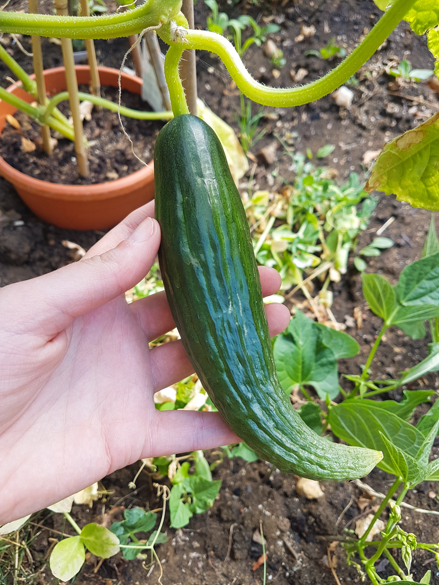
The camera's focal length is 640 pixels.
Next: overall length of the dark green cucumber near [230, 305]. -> Around 18.1 cm.
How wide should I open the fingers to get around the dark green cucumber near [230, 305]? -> Around 4.3 cm.
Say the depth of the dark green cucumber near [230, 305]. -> Around 30.8 cm.
